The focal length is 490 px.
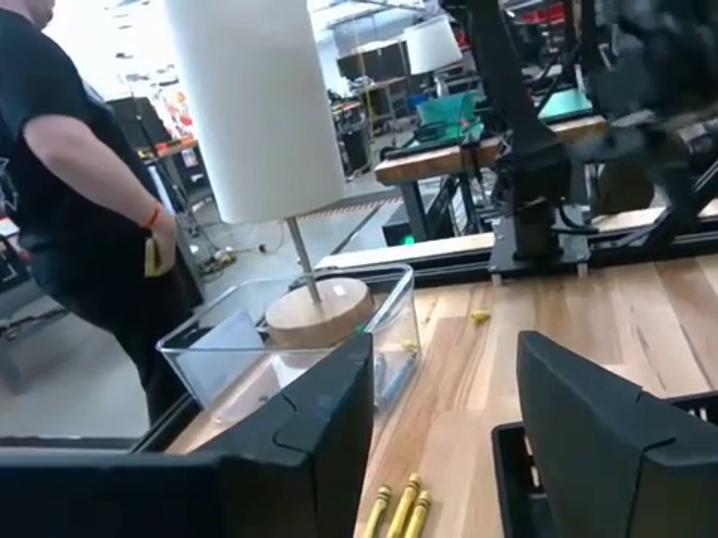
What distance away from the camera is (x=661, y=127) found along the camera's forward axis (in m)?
0.332

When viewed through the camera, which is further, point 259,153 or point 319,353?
point 259,153

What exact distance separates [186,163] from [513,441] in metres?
5.633

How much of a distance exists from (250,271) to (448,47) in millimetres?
2331

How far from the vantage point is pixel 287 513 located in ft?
0.159

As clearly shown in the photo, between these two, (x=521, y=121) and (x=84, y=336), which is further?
(x=84, y=336)

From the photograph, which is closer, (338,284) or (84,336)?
(338,284)

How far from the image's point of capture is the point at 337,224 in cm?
416.5

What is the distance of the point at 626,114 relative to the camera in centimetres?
33.4

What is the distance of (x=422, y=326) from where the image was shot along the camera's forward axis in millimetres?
588

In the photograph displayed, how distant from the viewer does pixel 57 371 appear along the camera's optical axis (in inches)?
127.61

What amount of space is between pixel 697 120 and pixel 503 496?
0.921ft

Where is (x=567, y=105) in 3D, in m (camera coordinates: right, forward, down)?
(0.841, 1.880, -0.661)

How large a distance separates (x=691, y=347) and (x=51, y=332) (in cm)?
455.2

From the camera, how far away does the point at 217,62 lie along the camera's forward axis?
0.501 meters

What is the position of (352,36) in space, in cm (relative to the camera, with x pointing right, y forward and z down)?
(-6.0, 495.9, -236.6)

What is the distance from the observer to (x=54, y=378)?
123.78 inches
